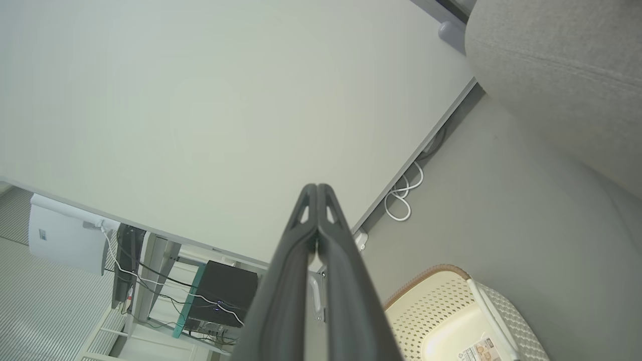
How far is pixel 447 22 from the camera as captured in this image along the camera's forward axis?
56.8 cm

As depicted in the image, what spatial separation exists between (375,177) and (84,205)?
96.4 centimetres

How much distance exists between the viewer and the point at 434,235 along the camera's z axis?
671mm

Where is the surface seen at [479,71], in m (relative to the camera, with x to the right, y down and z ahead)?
(0.223, -0.149, 0.335)

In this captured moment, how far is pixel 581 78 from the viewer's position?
17.6cm

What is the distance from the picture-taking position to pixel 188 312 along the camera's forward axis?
1630mm

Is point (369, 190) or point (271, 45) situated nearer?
point (271, 45)

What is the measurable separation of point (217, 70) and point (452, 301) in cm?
74.1

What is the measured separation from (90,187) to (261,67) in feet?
2.21

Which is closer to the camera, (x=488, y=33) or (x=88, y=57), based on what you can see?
(x=488, y=33)

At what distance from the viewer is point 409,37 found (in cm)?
58.6

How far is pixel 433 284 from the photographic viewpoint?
469mm

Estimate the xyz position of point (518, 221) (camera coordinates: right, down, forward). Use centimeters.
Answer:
(40.9, 8.8, 49.0)

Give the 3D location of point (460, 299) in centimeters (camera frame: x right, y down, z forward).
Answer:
(28.2, 24.1, 48.0)

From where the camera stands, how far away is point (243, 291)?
2.05 m

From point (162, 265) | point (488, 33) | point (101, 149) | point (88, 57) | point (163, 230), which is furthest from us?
point (162, 265)

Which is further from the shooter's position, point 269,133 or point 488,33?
point 269,133

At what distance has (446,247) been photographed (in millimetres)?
622

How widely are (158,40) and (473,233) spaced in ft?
2.82

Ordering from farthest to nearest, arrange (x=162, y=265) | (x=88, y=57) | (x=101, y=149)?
(x=162, y=265)
(x=101, y=149)
(x=88, y=57)

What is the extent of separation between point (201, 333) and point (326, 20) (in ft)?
6.92

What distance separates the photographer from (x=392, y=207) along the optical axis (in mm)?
885

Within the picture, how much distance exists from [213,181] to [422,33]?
0.71 metres
